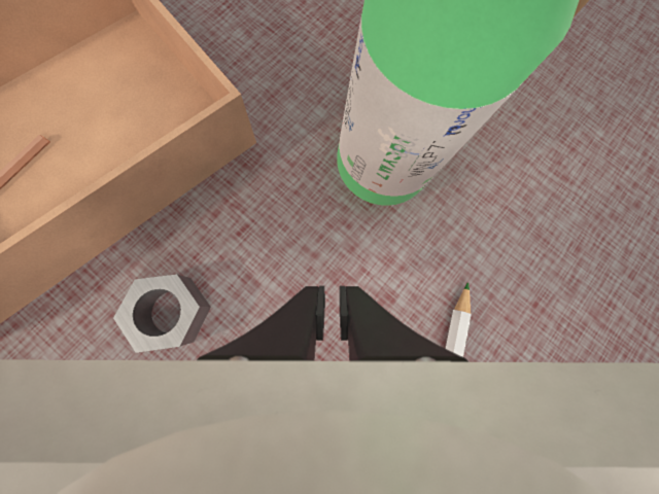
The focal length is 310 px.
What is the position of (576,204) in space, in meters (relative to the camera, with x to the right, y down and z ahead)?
(0.144, -0.025, 0.179)

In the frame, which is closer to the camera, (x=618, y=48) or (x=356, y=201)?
(x=356, y=201)

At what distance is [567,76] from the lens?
0.196m

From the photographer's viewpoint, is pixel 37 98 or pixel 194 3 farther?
pixel 194 3

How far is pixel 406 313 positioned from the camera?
0.526 ft

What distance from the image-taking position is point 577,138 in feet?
0.615

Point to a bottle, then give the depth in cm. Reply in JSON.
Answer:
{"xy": [435, 83], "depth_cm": 8.1}

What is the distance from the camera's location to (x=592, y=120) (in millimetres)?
191

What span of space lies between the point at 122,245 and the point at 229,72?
0.116 metres

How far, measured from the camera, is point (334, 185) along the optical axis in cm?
17.2

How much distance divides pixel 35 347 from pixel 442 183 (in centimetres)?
22.4

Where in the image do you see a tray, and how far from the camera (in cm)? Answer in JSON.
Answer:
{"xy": [96, 124], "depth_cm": 16.7}

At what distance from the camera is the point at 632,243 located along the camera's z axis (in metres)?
0.176

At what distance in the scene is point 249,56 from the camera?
0.184 metres

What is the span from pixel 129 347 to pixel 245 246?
0.241ft

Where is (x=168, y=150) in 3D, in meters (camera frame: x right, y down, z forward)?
(-0.069, -0.041, 0.131)

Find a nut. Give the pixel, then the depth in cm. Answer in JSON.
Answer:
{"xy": [142, 307], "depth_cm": 14.3}

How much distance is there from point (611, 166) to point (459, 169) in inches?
3.74

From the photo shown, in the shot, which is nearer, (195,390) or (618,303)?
(195,390)

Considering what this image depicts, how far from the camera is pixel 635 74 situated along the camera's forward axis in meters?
0.200
